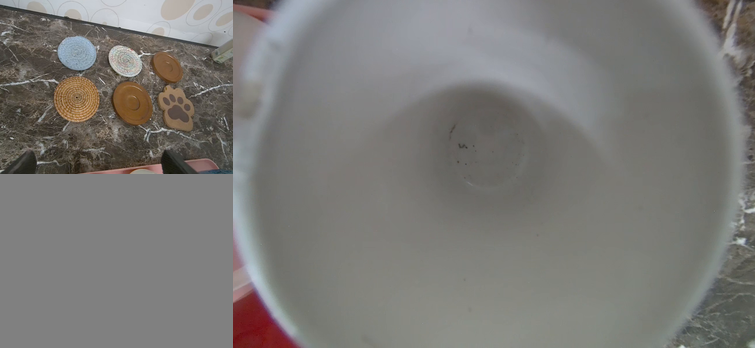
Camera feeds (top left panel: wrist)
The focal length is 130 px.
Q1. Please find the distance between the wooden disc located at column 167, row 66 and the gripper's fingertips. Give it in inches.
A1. The wooden disc located at column 167, row 66 is 16.1 inches away.

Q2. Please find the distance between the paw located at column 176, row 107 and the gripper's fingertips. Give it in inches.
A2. The paw located at column 176, row 107 is 13.6 inches away.

